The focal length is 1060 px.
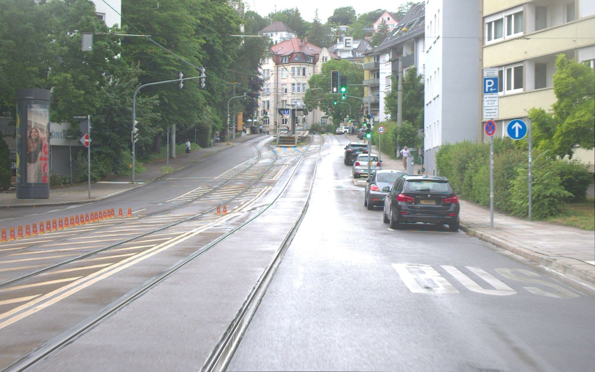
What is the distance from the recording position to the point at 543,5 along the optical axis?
51.5 metres

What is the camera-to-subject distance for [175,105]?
77497mm

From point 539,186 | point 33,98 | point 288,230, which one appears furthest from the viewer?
point 33,98

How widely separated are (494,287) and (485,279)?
0.59 m

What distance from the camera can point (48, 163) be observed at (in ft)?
153

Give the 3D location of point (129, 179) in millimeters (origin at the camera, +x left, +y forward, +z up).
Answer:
(9559, 61173, 169)

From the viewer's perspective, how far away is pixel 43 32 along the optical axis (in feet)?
153

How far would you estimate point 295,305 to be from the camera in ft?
39.0

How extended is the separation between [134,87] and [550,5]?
25.2 metres

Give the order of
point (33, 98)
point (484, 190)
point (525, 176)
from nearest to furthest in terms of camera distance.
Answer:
point (525, 176)
point (484, 190)
point (33, 98)

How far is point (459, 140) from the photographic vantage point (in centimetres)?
5478

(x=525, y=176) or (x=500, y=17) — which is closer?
(x=525, y=176)

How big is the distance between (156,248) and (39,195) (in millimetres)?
28377

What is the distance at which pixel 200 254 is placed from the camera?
18460 mm

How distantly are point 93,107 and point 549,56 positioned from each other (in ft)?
76.3

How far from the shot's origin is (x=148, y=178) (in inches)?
2401

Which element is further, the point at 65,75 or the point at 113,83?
the point at 113,83

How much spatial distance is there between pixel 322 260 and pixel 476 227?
36.2 ft

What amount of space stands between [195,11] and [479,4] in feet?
82.9

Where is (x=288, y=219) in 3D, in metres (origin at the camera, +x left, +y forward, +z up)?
(0.21, 29.61, -1.05)

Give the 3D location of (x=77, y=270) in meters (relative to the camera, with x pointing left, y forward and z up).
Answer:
(3.19, 15.51, -1.28)

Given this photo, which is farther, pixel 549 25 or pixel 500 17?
pixel 500 17

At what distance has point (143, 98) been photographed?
64.6 metres
